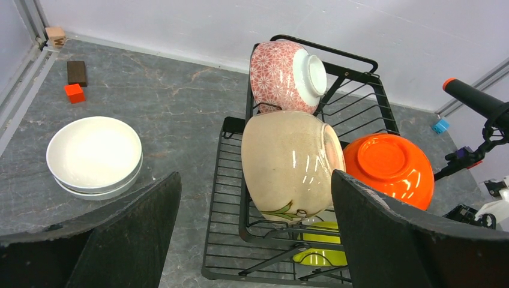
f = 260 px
Left or right: where is the orange bowl at [388, 162] relative to the jaws?

Right.

Relative to the TCP, is the white bowl at [94, 147] off to the right? Reply YES or NO.

NO.

Give me the range from the camera to the orange bowl at [388, 162].

Approximately 10.7 in.

How much farther forward along the gripper's pointing direction is the white bowl at [94, 147] than the fingertips?

Approximately 6.4 in.

Is the dish rack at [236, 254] right of the gripper or left of it?

Left.

How much approach distance remains between the fingertips and the dish rack?

Approximately 2.1 in.

If the hand keeps moving straight where it points, how far until the fingertips are level with the beige bowl at [292, 152]?

Approximately 2.0 in.

For alignment with the beige bowl at [292, 152], would you move the gripper left or right?

Right.

